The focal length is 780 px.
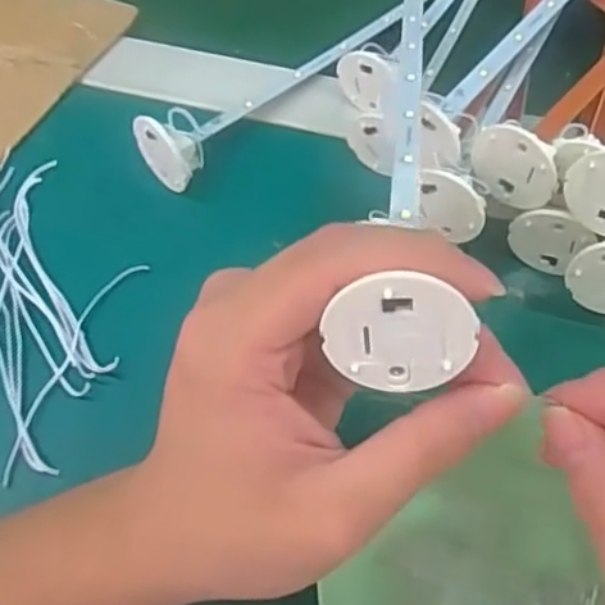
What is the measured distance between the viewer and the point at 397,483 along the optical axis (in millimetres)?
205

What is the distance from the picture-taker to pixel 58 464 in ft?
1.100

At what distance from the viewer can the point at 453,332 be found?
0.630 feet

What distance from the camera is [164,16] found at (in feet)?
1.492

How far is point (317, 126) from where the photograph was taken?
405mm

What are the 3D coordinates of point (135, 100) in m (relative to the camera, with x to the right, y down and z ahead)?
(-0.089, -0.110, 0.429)

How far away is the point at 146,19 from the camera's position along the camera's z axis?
455 mm

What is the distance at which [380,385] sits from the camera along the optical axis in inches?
8.12

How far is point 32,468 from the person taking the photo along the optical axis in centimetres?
33.2

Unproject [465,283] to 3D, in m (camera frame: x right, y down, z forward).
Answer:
(0.040, -0.005, 0.188)

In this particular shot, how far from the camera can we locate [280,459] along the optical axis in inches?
8.08

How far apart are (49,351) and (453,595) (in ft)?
0.645

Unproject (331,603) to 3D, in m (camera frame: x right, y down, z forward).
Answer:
(0.012, 0.108, 0.292)

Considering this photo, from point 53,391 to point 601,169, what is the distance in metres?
0.243
